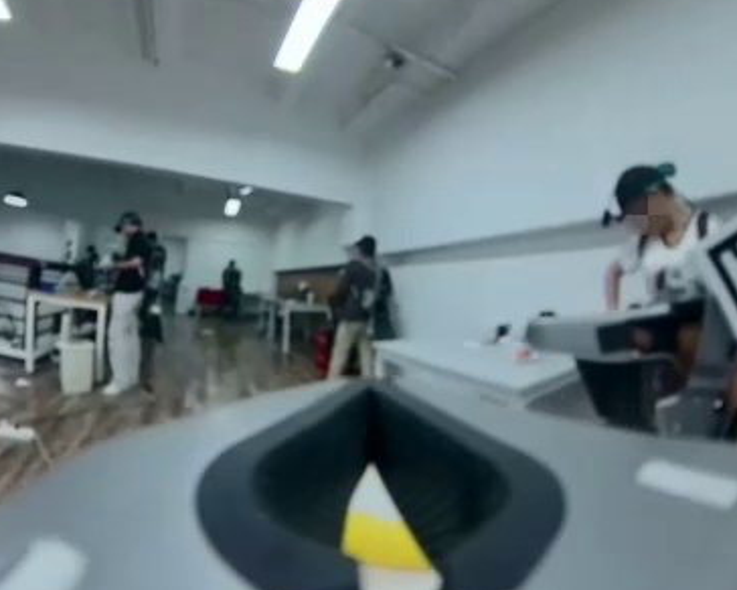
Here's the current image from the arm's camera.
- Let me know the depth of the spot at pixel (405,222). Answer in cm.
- 312.4 centimetres
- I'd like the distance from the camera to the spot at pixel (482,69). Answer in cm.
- 210.2 centimetres
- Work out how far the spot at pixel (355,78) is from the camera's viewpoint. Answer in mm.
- 2843 millimetres
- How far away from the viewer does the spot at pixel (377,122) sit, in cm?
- 349.6 centimetres
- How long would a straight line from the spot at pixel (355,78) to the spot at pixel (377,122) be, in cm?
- 73.4 centimetres
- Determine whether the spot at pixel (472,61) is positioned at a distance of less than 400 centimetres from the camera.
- Yes
